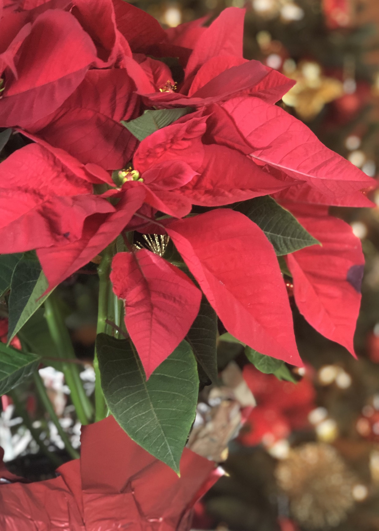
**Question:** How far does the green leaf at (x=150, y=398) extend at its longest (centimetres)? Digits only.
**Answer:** 10.4

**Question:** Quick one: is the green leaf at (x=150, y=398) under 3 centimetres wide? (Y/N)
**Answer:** N

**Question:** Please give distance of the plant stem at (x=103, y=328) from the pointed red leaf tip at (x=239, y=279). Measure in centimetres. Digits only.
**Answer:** 13.0

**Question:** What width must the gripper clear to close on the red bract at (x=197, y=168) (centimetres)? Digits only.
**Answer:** 6.6

